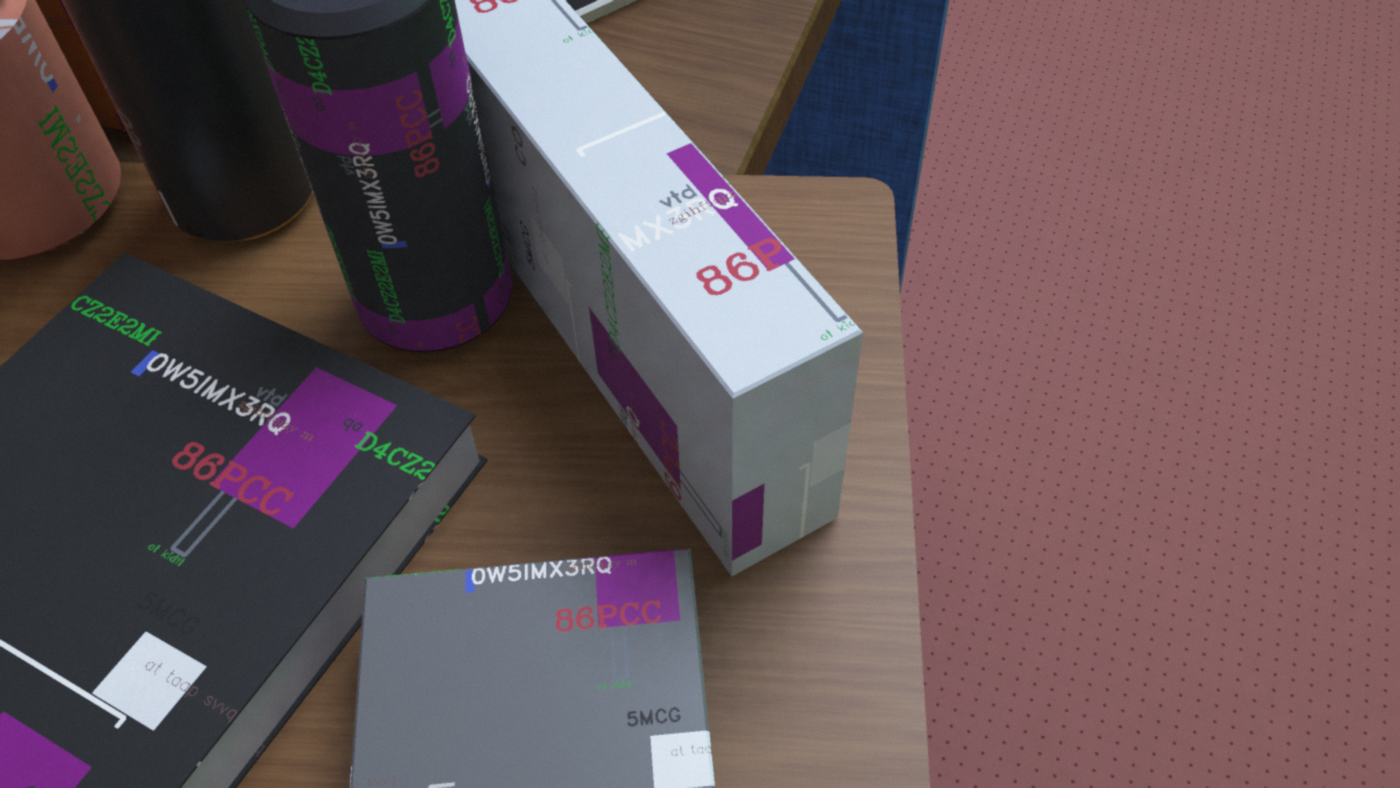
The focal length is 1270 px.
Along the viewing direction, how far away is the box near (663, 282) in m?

0.319 meters or so.

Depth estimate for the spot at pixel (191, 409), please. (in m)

Depth: 0.377 meters.

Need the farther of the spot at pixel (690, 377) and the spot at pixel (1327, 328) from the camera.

The spot at pixel (1327, 328).

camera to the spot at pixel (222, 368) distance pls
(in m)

About 0.387 meters from the camera.

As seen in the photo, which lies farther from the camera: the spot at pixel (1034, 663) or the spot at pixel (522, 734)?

The more distant is the spot at pixel (1034, 663).

